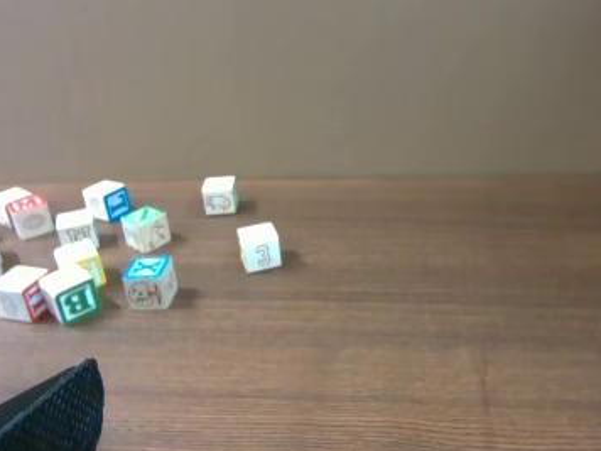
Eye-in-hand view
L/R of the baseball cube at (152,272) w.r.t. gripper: left
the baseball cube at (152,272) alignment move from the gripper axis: 16.3 cm left / 15.5 cm down
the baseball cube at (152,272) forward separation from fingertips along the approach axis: 27.7 cm
